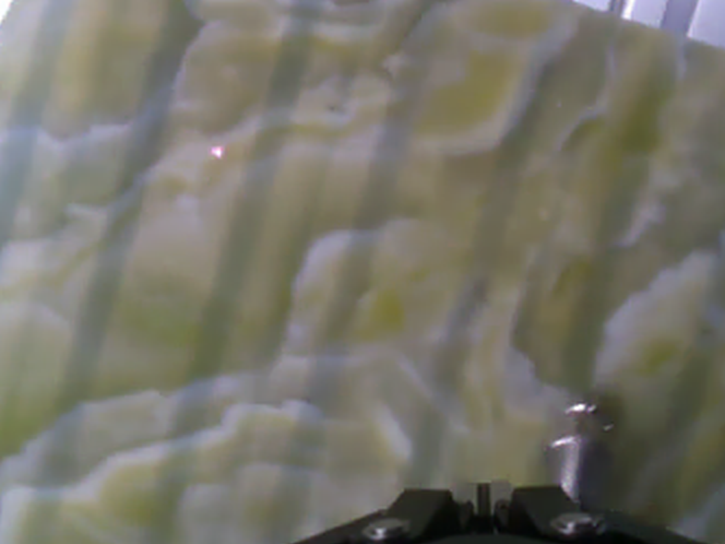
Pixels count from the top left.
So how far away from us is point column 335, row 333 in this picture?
13.0 inches

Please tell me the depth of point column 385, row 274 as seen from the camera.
12.9 inches

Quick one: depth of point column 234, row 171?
13.1 inches

